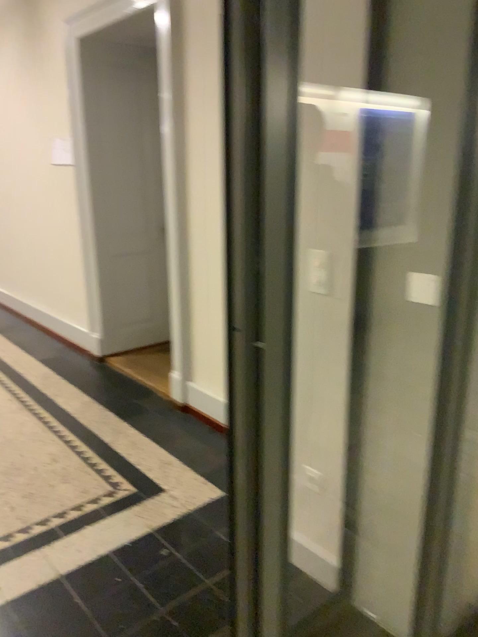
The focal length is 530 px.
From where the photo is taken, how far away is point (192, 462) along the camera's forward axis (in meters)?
2.80

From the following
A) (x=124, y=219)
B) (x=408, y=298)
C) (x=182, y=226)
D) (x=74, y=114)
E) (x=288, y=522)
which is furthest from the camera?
(x=124, y=219)

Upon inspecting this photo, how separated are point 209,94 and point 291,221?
6.45ft

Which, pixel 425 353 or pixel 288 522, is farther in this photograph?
pixel 288 522

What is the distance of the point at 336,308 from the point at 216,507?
5.21ft

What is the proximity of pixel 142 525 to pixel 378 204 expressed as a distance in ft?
5.97

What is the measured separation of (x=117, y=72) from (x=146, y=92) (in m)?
0.25

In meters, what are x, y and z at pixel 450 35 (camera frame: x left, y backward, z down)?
(-0.46, -1.15, -0.60)

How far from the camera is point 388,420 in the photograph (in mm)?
1200

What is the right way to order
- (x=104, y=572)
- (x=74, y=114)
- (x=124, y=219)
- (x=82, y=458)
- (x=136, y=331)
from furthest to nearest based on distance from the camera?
(x=136, y=331)
(x=124, y=219)
(x=74, y=114)
(x=82, y=458)
(x=104, y=572)

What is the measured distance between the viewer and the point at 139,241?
13.8 feet

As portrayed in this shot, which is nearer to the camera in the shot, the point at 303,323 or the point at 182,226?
the point at 303,323

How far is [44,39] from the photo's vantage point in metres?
4.41

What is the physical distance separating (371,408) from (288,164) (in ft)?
1.84

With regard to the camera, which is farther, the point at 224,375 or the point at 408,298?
the point at 224,375

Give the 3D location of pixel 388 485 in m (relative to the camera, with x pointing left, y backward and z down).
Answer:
(-0.35, -1.24, 0.41)

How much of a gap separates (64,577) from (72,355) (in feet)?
8.60

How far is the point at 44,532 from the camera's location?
2.27 m

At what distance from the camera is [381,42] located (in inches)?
39.9

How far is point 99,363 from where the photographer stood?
4.23 m

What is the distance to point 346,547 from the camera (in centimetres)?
133

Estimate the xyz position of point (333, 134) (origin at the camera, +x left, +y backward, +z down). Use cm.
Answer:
(-19, -106, -35)

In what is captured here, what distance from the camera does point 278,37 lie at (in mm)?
1083
